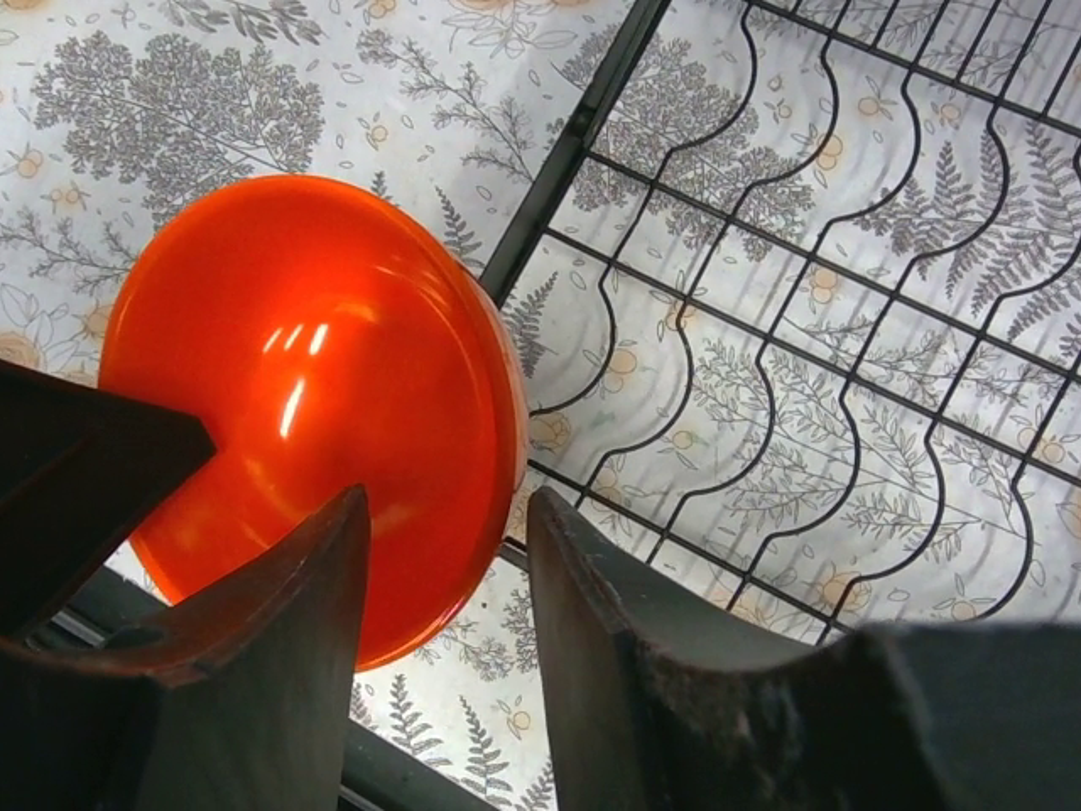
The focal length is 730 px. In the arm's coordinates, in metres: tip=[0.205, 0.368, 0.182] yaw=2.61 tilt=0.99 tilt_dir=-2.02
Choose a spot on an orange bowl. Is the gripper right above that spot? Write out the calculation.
Orange bowl: at (306, 328)
Going straight down, the gripper lands at: (457, 502)
Gap right in the picture ≈ -0.041 m
Gap up in the picture ≈ 0.046 m
Picture right, in the arm's axes = (cos(yaw), sin(yaw)) = (cos(2.61), sin(2.61)) = (-0.862, 0.507)
Picture up, in the arm's axes = (-sin(yaw), cos(yaw)) = (-0.507, -0.862)
Move = gap right × picture right + gap up × picture up = -0.041 × (-0.862, 0.507) + 0.046 × (-0.507, -0.862) = (0.012, -0.060) m
Goal = tip + move = (0.205, 0.368) + (0.012, -0.060) = (0.217, 0.308) m
Length of the move = √(0.012² + (-0.060)²) = 0.061 m
Lined up (within 0.02 m)? 0.061 ≥ 0.02, so no
